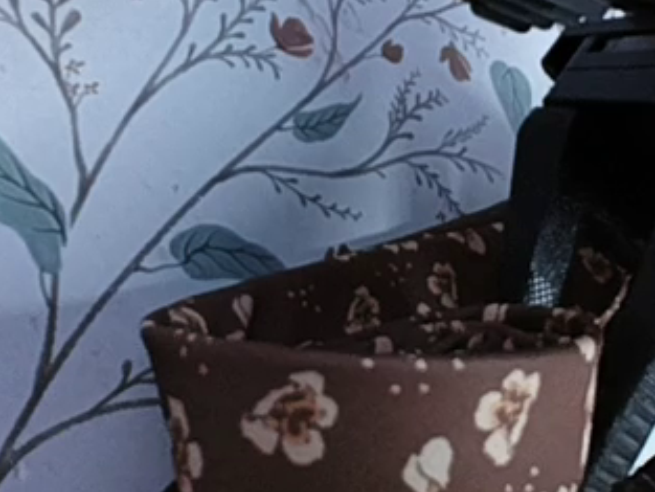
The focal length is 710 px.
Depth comparison of the spot at (97, 294) and the spot at (394, 166): the farther is the spot at (394, 166).
The spot at (218, 243) is at a depth of 12 centimeters.
The estimated distance from the spot at (572, 214) to the spot at (574, 446) is 7 centimeters.
